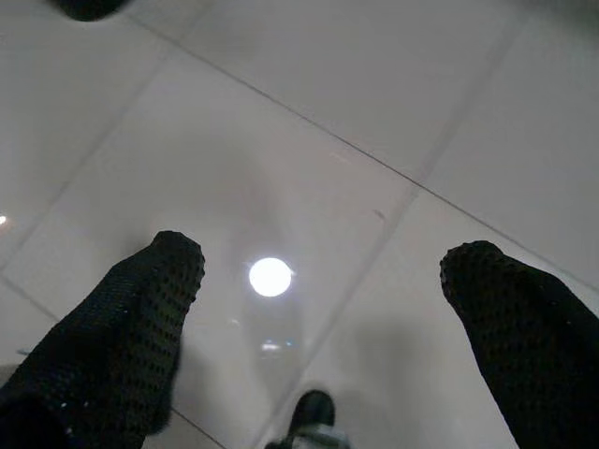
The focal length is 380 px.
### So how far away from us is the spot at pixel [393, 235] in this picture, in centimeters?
The camera is 61.7 cm from the spot at pixel [393, 235].

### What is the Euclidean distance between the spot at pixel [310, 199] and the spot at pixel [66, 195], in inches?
Estimated: 16.4 in.

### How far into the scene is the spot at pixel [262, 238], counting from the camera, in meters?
Looks like 0.619 m.

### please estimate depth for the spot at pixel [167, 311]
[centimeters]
About 7.9 cm.

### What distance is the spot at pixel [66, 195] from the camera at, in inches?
I'd estimate 25.5 in.

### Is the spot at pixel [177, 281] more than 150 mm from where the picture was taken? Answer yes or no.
no

